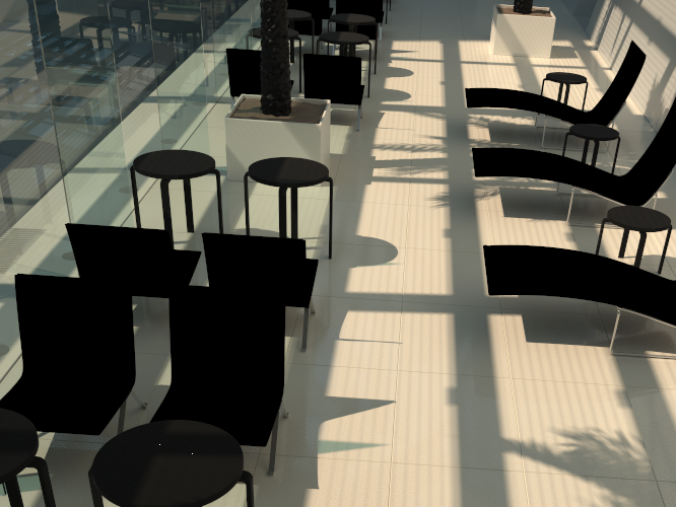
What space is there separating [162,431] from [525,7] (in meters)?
13.9

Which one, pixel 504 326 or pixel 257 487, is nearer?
pixel 257 487

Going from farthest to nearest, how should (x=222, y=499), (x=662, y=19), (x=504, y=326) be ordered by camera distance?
(x=662, y=19)
(x=504, y=326)
(x=222, y=499)

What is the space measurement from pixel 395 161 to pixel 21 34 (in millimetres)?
5062

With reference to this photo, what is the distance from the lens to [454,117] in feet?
41.5

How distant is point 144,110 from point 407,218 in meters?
2.81

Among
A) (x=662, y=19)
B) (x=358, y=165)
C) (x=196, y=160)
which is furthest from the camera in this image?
(x=662, y=19)

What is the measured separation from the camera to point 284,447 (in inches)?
214

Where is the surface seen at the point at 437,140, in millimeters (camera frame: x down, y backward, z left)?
(-1375, -11624, -1263)

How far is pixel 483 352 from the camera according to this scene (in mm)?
6641

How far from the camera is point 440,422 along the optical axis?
575 cm

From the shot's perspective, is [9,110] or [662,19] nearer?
[9,110]

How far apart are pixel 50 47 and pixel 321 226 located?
2942 mm

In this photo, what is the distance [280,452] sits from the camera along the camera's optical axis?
17.7 ft

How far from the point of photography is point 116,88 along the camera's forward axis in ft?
22.8

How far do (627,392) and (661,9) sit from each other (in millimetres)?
9399

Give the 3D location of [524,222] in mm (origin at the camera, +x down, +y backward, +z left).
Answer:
(-307, -9139, -1883)

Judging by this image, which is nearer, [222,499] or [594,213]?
[222,499]

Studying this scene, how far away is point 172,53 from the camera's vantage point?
9.73 metres

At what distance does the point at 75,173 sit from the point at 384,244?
2.78 metres

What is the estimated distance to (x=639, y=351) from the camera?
6.72 m

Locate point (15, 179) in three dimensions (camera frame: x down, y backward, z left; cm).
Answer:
(-46, -641, 218)

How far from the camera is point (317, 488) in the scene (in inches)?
200
